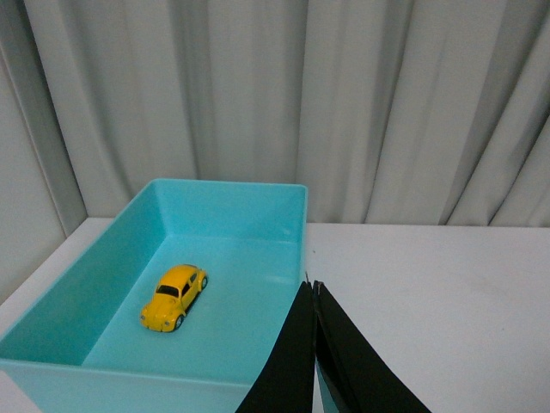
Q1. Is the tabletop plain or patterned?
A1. Plain

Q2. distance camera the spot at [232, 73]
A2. The spot at [232, 73] lies at roughly 469 mm from the camera.

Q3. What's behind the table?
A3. A light grey curtain hangs behind the table.

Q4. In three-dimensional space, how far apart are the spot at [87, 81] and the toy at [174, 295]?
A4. The real-world distance between the spot at [87, 81] and the toy at [174, 295] is approximately 327 mm.

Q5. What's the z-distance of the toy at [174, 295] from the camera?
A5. The photo places the toy at [174, 295] at a depth of 402 mm.

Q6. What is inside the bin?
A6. A yellow toy car

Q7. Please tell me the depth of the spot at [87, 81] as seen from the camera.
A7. The distance from the camera to the spot at [87, 81] is 479 mm.

